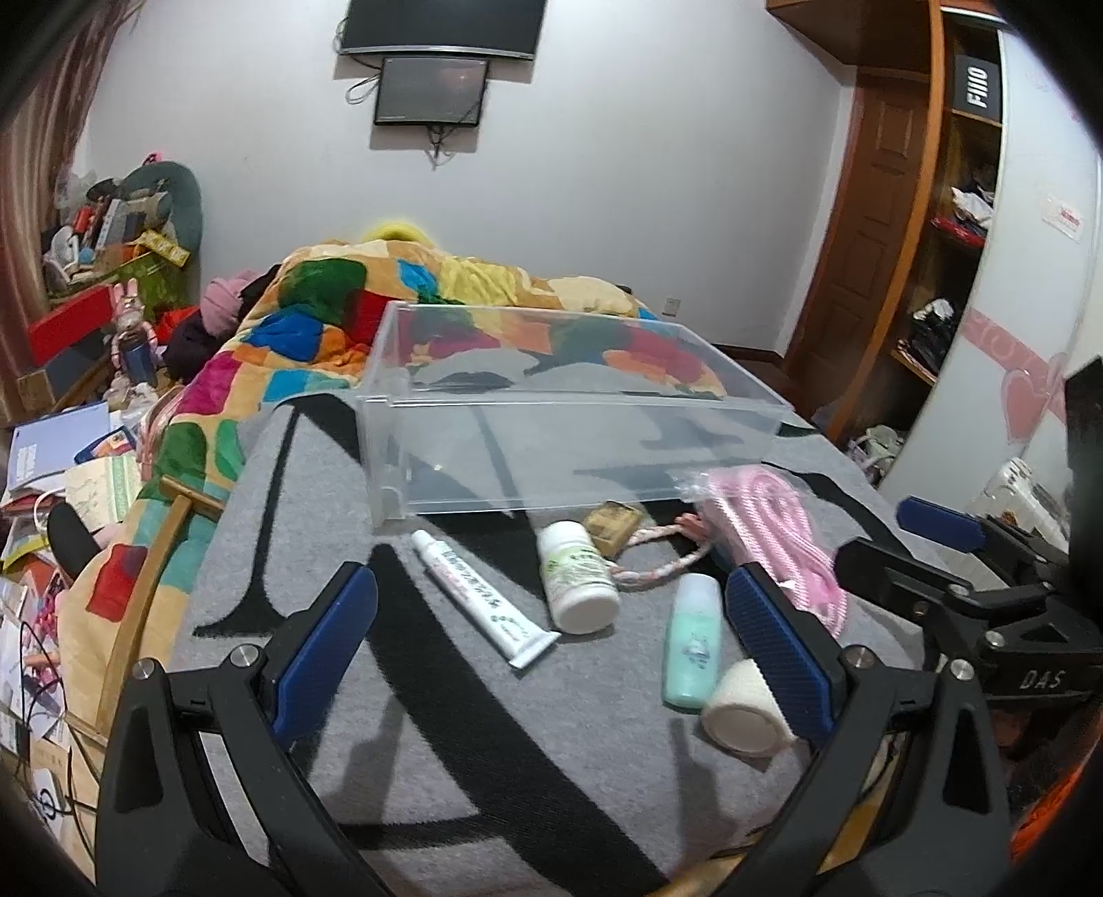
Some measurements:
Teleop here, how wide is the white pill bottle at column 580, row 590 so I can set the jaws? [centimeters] 2.8 centimeters.
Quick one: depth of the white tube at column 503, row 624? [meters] 0.164 meters.
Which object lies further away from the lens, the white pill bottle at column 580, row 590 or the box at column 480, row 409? The box.
